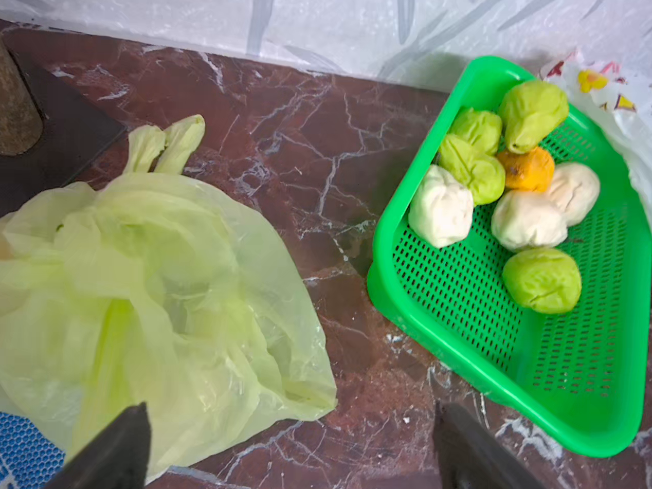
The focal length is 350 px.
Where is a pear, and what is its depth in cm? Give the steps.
Location: (541, 281)
Edge pixels: (542, 247), (542, 313)
Apparent size = 313 - 247 = 66 px
Actual size ~ 6.9 cm
Distance = focal length * actual size / apparent size = 350 * 6.9 / 66 = 36.6 cm
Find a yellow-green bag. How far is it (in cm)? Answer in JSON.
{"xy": [132, 283], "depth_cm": 14.2}
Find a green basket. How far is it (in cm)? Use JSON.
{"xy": [575, 348], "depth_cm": 35.7}
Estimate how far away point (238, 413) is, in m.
0.21
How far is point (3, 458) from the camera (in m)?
0.24
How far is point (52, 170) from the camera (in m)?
0.33
